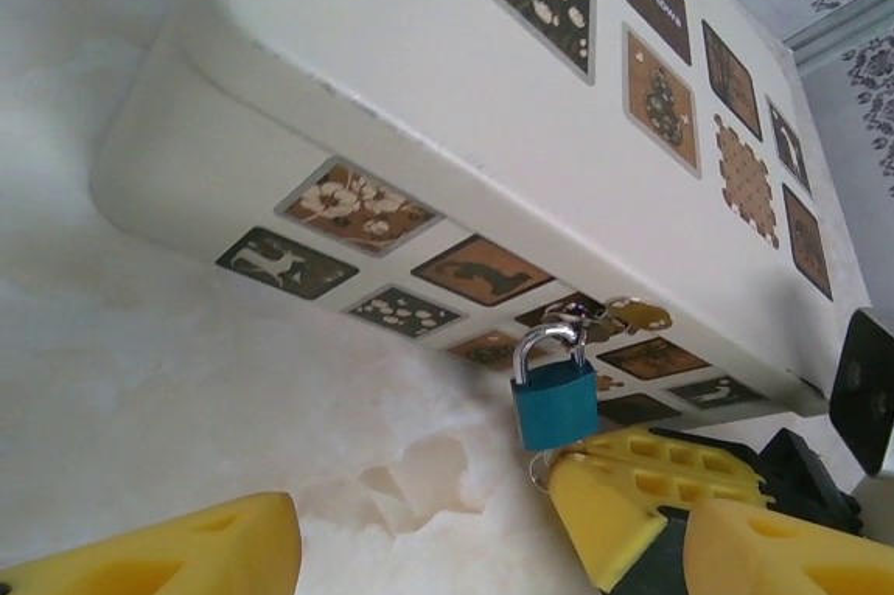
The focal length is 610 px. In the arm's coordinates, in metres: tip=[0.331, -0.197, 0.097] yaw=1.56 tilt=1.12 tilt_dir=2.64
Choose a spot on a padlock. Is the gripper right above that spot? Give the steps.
Padlock: at (554, 401)
Going straight down, the gripper lands at: (250, 553)
Error right in the image ~ 0.064 m
Error up in the image ~ 0.044 m
Image right, in the arm's axes = (cos(yaw), sin(yaw)) = (cos(1.56), sin(1.56)) = (0.011, 1.000)
Image up, in the arm's axes = (-sin(yaw), cos(yaw)) = (-1.000, 0.011)
Move = error right * image right + error up * image up = 0.064 * (0.011, 1.000) + 0.044 * (-1.000, 0.011) = (-0.043, 0.064) m
Target = tip + move = (0.331, -0.197) + (-0.043, 0.064) = (0.288, -0.133) m
Length of the move = sqrt((-0.043)**2 + 0.064**2) = 0.077 m
Lined up (within 0.02 m)? 0.077 >= 0.02, so no
